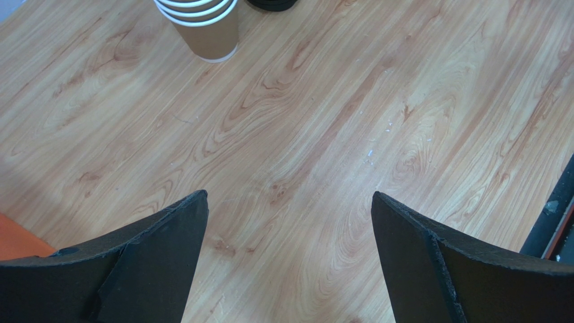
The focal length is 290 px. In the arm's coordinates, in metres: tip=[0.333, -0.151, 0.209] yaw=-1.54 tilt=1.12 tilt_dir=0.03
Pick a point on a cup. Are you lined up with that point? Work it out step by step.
Cup: at (210, 32)
Going straight down, the gripper lands at: (290, 222)
Gap right in the image: about -0.089 m
Gap up in the image: about 0.198 m
Image right, in the arm's axes = (cos(yaw), sin(yaw)) = (cos(-1.54), sin(-1.54)) = (0.031, -1.000)
Image up, in the arm's axes = (-sin(yaw), cos(yaw)) = (1.000, 0.031)
Move = gap right * image right + gap up * image up = -0.089 * (0.031, -1.000) + 0.198 * (1.000, 0.031) = (0.195, 0.095) m
Target = tip + move = (0.333, -0.151) + (0.195, 0.095) = (0.528, -0.056) m
Length of the move = sqrt(0.195^2 + 0.095^2) = 0.217 m
Lined up (within 0.02 m)? 0.217 >= 0.02, so no
